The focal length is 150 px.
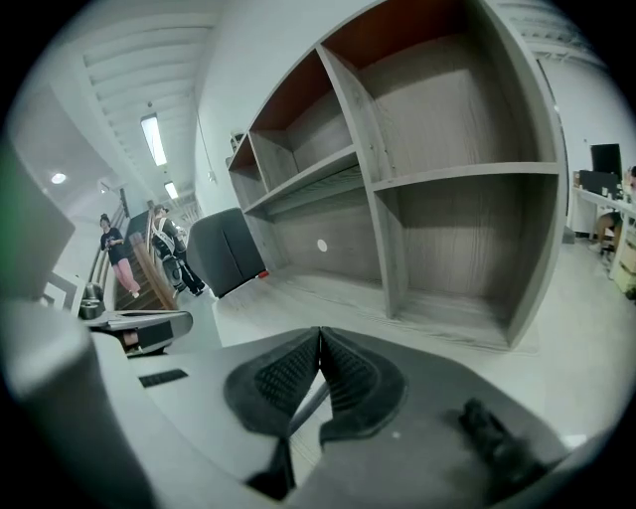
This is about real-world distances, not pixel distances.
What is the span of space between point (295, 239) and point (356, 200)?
362 mm

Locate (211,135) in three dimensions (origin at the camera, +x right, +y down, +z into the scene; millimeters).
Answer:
(-950, -1020, 909)

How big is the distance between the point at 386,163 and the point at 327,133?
20.5 centimetres

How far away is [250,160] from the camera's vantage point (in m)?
0.562

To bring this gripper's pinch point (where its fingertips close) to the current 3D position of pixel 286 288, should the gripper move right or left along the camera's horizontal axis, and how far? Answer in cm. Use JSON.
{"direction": "left", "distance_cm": 13.0}

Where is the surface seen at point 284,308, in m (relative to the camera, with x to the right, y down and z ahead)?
(-0.117, 0.173, 0.452)

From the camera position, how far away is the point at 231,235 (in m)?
0.714

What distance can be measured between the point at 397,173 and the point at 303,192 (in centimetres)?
29.9

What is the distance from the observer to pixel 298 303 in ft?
1.495

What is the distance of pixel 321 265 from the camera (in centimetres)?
61.8

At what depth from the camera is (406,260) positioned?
336 mm

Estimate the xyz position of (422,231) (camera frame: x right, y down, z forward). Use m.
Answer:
(0.222, -0.051, 0.291)

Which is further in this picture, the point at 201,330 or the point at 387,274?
the point at 201,330

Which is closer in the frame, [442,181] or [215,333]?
[442,181]

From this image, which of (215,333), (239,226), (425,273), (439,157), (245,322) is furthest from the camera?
(215,333)

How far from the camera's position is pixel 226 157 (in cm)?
84.6

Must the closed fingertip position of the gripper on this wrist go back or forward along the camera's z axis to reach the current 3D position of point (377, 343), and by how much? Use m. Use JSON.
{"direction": "back", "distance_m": 0.026}

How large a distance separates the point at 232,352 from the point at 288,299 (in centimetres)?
44.4

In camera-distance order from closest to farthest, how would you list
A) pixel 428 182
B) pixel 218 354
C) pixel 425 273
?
pixel 218 354
pixel 428 182
pixel 425 273

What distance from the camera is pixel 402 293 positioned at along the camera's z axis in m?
0.335

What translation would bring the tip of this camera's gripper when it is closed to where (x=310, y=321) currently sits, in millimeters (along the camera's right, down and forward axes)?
(-22, 122, 262)

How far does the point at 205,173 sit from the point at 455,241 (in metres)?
2.396

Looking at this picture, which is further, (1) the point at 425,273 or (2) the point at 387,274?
(1) the point at 425,273

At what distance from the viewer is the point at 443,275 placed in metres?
0.291

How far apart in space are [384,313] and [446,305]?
0.146 m

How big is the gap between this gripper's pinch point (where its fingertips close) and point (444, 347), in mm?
264

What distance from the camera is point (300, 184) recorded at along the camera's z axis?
1.231ft
